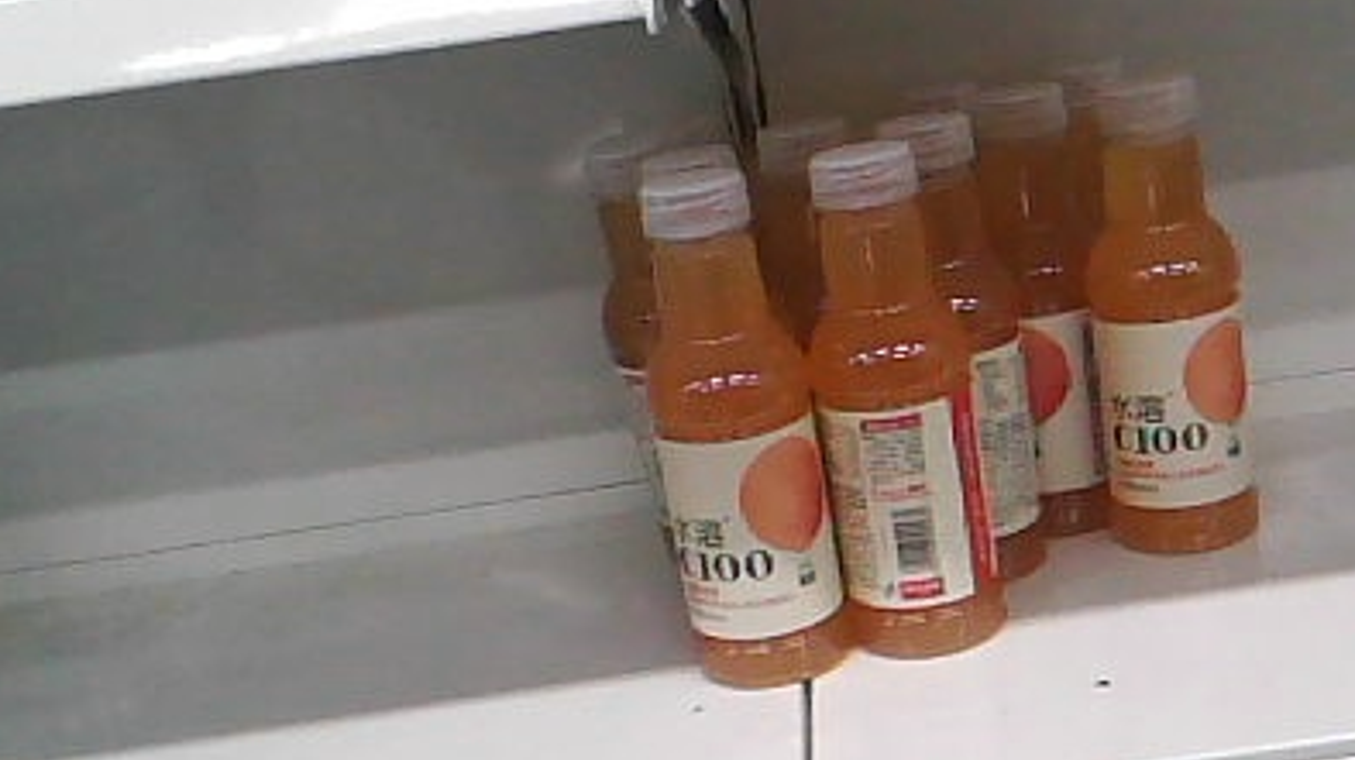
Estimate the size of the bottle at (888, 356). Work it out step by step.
Real span ≈ 19.6 cm
Edges: (859, 146), (931, 653)
Span in the image = sqrt((931 - 859)^2 + (653 - 146)^2) = 512 px
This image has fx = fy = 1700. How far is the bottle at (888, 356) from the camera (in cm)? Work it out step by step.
Depth = focal length * real span / span in the image = 1700 * 19.6 / 512 = 65.1 cm
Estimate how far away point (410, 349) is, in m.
0.855
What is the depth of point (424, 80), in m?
0.805
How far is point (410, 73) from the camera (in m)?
0.802
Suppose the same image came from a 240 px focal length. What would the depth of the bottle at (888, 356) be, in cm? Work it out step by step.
Depth = focal length * real span / span in the image = 240 * 19.6 / 512 = 9.2 cm
